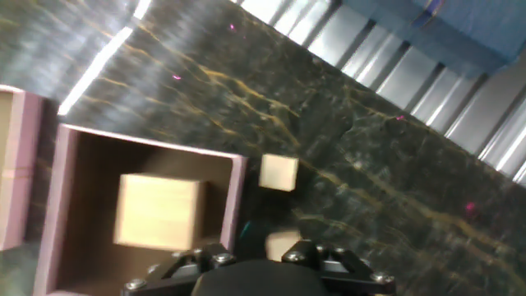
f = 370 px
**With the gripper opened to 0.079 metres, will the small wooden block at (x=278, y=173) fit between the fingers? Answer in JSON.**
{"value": true}

